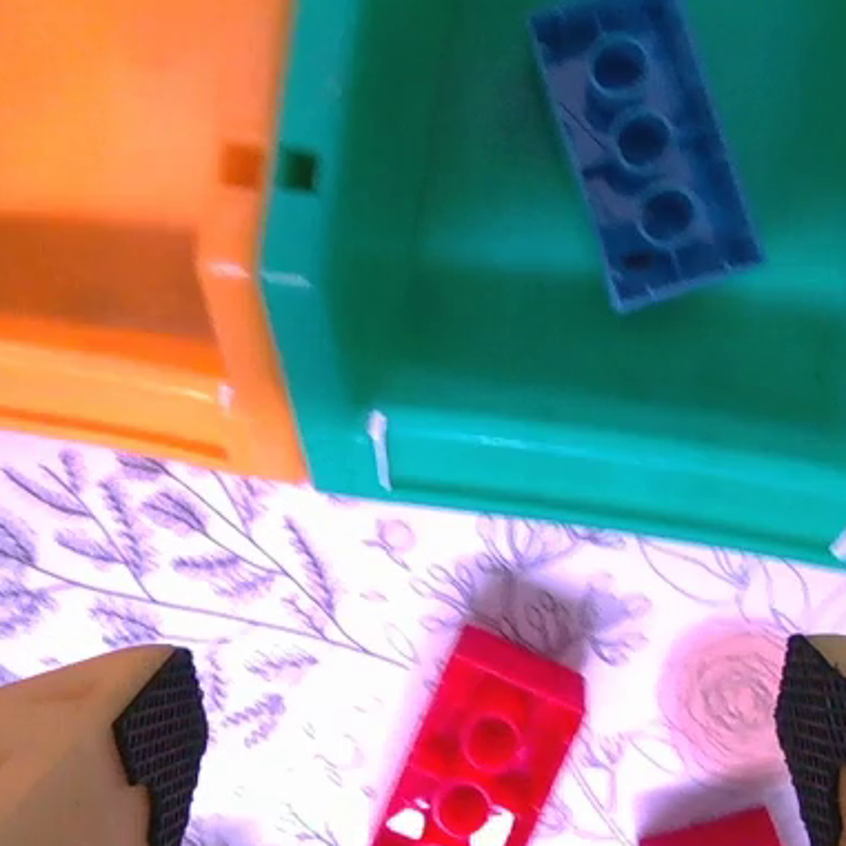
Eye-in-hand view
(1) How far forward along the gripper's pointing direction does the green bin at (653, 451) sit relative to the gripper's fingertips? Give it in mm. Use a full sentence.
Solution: The fingertips would draw level with the green bin at (653, 451) after a forward move of 65 millimeters.
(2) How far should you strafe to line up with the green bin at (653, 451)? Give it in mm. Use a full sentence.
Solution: The side offset from the fingertips to the green bin at (653, 451) works out to 30 millimeters to the right.
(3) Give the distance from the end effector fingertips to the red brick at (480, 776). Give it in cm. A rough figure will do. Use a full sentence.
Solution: The distance separating the red brick at (480, 776) from the fingertips is 11 centimeters.
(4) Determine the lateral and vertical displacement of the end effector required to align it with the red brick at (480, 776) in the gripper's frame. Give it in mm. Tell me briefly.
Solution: Shift 1 millimeter to the left and 89 millimeters down.
